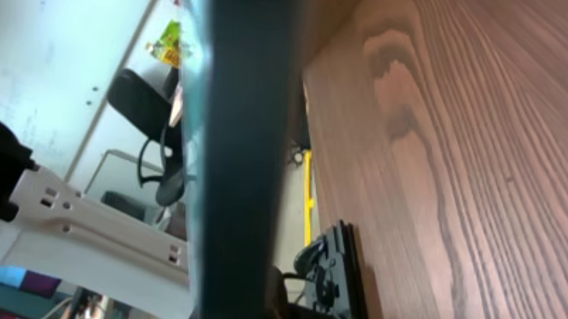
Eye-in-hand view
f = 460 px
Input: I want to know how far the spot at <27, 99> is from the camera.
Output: Roughly 270.3 cm.
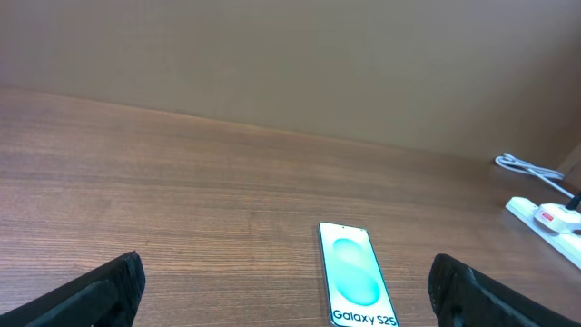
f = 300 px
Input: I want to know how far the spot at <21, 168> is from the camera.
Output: Roughly 34.9 cm.
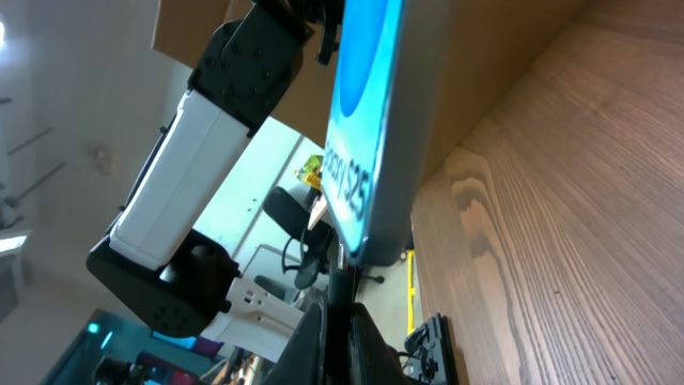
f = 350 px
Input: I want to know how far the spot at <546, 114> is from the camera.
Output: Roughly 58.1 cm.
